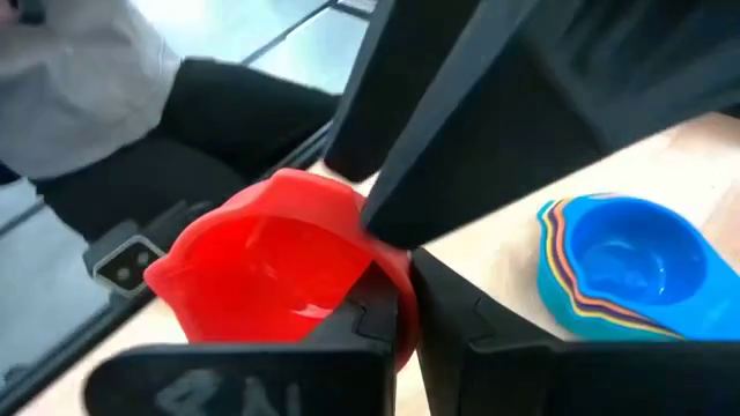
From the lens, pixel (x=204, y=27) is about 87.0 in away.
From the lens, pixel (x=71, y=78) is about 19.6 in away.
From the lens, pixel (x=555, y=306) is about 8.4 in away.
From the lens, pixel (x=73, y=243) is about 58.4 in away.
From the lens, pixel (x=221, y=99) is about 24.0 in away.
